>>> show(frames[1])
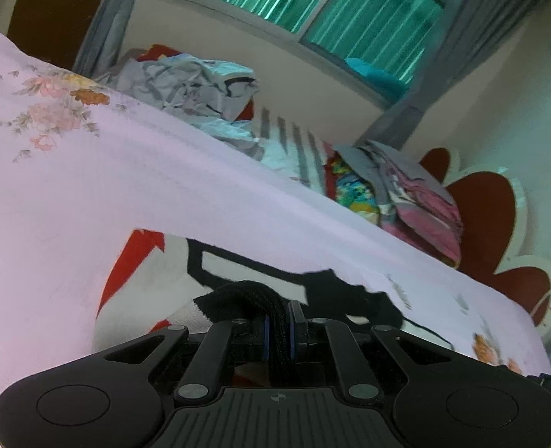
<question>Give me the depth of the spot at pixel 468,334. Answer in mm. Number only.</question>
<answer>420</answer>
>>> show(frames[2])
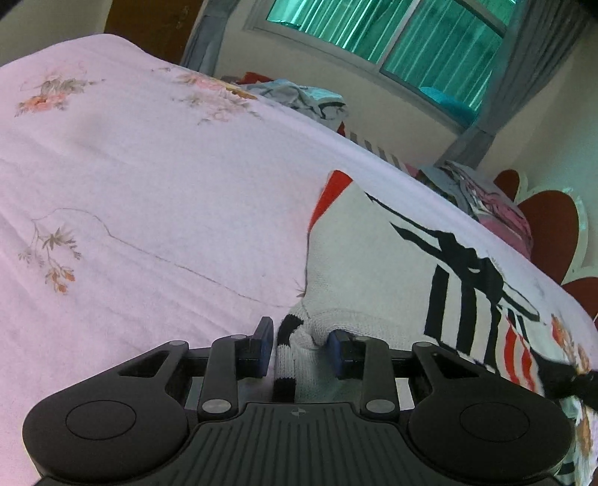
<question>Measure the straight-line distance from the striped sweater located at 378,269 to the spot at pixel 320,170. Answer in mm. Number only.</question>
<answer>160</answer>
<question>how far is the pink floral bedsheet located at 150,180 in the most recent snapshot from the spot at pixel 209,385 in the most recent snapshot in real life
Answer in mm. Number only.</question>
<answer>178</answer>
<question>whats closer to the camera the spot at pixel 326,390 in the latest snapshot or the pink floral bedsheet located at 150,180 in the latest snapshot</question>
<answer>spot at pixel 326,390 in the latest snapshot</answer>
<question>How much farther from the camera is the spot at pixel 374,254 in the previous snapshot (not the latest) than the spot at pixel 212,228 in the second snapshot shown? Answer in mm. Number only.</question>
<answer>237</answer>
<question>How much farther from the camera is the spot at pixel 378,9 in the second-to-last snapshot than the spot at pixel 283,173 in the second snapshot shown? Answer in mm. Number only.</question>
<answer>1111</answer>
